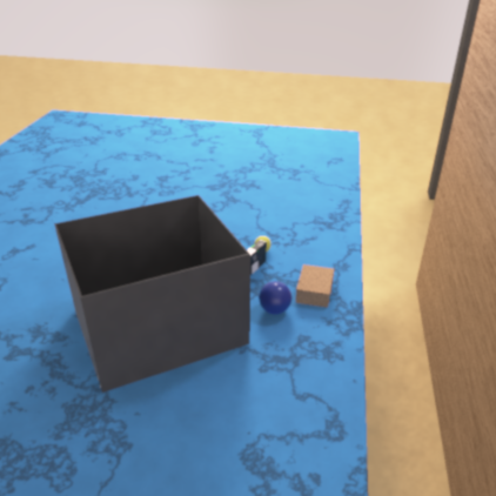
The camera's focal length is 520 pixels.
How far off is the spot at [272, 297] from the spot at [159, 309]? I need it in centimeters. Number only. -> 25.2
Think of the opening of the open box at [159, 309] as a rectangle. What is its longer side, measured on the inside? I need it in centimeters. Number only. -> 26.9
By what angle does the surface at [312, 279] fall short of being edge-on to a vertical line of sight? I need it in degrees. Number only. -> 90
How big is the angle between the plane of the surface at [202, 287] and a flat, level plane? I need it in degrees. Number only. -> 90
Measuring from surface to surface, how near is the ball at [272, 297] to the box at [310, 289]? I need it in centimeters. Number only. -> 1.7
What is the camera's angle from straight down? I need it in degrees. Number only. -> 57
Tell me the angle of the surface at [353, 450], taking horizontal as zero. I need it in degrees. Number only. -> 0
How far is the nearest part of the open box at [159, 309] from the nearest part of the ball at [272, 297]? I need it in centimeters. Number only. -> 5.5
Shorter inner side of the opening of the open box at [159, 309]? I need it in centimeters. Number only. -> 23.3
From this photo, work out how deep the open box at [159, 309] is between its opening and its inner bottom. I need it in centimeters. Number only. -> 20.0
